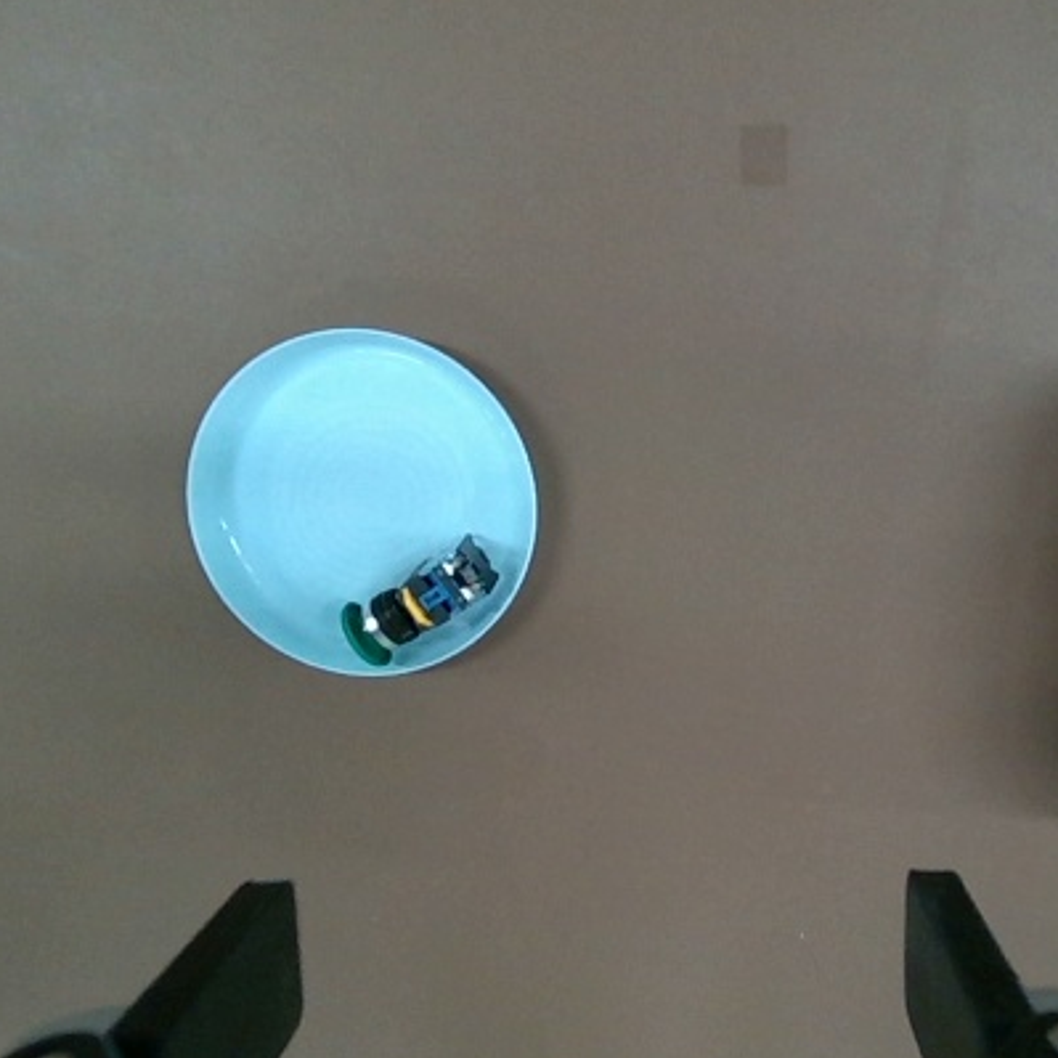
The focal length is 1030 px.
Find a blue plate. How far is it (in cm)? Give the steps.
Position in the image: (322, 468)
Edges: (186, 503), (539, 503)
Span in pixels = 539 - 186 = 353 px
Actual span ≈ 18.7 cm
Depth = focal length × actual span / span in pixels = 1030 × 18.7 / 353 = 54.6 cm
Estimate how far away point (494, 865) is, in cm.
58.8
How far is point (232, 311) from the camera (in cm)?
53.6
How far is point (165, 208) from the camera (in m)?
0.528
